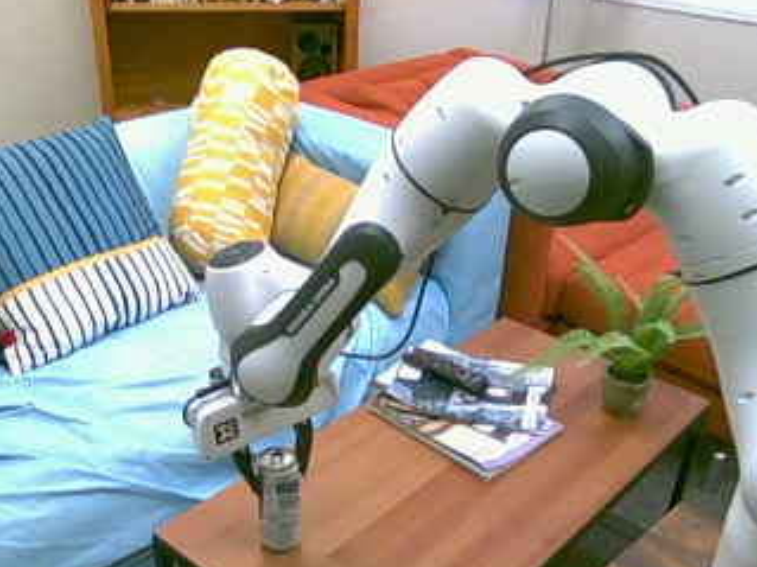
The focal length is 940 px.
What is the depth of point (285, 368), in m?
0.974
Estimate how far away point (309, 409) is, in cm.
121.5
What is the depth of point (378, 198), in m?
0.881
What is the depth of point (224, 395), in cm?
115.2
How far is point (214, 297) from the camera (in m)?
1.066
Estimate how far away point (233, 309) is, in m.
1.063
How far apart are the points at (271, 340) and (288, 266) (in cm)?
13.0
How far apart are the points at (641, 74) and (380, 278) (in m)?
0.283
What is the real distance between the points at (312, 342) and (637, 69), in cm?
38.6
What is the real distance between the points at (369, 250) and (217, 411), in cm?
34.5
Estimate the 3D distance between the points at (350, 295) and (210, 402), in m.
0.304
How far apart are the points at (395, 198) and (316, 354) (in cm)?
17.9
